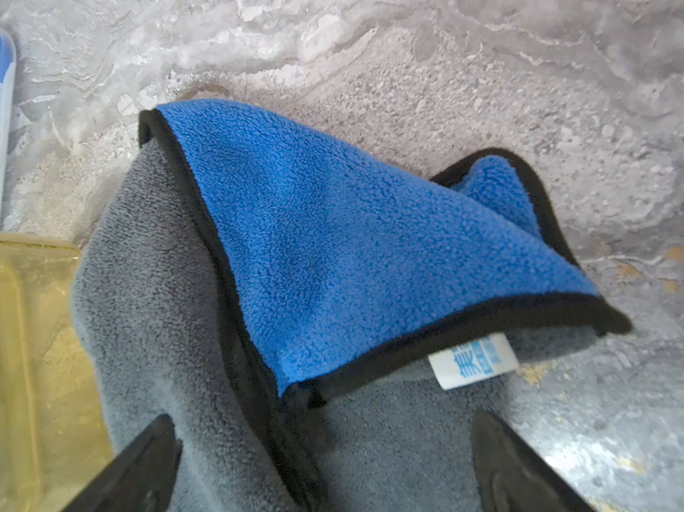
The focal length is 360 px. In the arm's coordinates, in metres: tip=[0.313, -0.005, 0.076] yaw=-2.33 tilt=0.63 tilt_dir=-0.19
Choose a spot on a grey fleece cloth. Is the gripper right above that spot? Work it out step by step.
Grey fleece cloth: at (386, 440)
Where the gripper would land: (358, 400)
Offset right in the image ≈ -0.001 m
Offset up in the image ≈ -0.030 m
Image right, in the arm's axes = (cos(yaw), sin(yaw)) = (cos(-2.33), sin(-2.33)) = (-0.688, -0.725)
Image up, in the arm's axes = (-sin(yaw), cos(yaw)) = (0.725, -0.688)
Move = offset right * image right + offset up * image up = -0.001 * (-0.688, -0.725) + (-0.030) * (0.725, -0.688) = (-0.021, 0.021) m
Target = tip + move = (0.313, -0.005) + (-0.021, 0.021) = (0.292, 0.016) m
Length of the move = sqrt((-0.021)^2 + 0.021^2) = 0.030 m
Lined up (within 0.02 m)? 0.030 >= 0.02, so no
